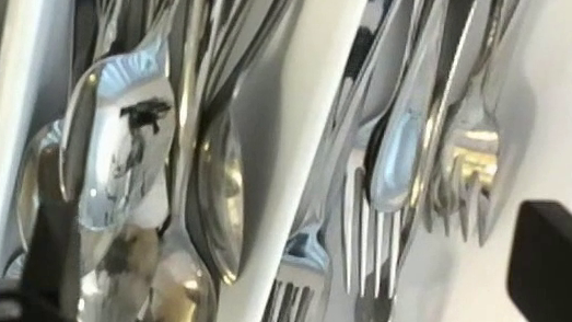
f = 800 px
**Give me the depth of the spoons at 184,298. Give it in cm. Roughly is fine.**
28 cm.

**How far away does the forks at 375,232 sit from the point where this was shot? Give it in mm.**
308 mm.

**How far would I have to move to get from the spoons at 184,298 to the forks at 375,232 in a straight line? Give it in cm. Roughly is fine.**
8 cm.

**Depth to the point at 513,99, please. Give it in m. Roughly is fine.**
0.30 m.

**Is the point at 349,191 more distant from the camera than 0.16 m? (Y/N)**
Y.

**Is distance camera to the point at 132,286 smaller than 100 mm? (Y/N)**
N.

